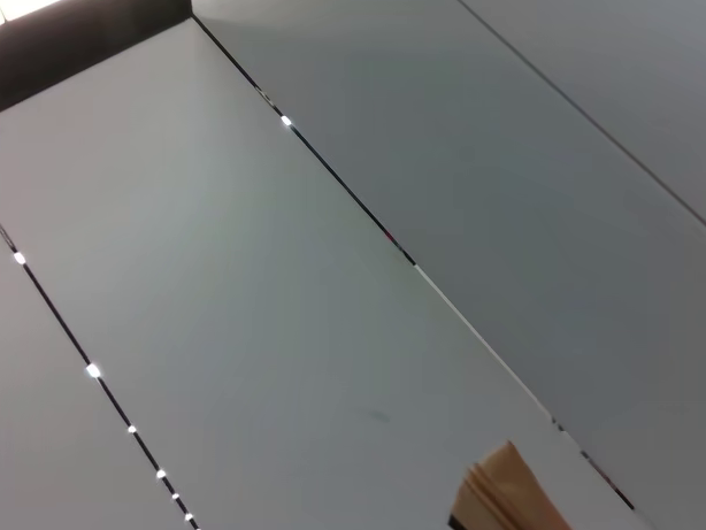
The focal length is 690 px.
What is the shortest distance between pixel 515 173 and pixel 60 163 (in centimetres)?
60.7

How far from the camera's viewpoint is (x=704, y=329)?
72.2cm

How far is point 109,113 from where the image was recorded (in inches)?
39.51

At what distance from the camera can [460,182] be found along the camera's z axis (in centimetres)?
84.0

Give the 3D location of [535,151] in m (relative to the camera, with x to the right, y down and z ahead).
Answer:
(0.209, -0.131, 0.799)

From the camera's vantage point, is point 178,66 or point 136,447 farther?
point 178,66

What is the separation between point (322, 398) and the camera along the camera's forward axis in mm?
826

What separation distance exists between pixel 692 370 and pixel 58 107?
2.904 feet

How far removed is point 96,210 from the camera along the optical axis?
0.931 meters

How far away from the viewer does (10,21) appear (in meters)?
1.955

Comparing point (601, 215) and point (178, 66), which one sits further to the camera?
point (178, 66)

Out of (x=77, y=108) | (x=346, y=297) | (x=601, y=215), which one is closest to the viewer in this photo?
(x=601, y=215)

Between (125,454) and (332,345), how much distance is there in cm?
26.5

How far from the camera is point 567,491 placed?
78.9 cm

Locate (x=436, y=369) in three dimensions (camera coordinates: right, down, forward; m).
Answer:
(0.101, 0.127, 0.844)

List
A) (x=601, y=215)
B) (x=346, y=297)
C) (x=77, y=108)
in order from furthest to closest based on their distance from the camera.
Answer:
(x=77, y=108)
(x=346, y=297)
(x=601, y=215)

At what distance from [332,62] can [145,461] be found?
0.544 m

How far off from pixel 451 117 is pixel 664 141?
23.9 cm

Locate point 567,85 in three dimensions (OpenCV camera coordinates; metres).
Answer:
(0.255, -0.213, 0.832)

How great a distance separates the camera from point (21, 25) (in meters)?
1.952

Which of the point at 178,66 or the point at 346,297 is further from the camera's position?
the point at 178,66

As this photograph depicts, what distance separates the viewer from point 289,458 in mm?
796

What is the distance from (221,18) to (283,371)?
1.788ft
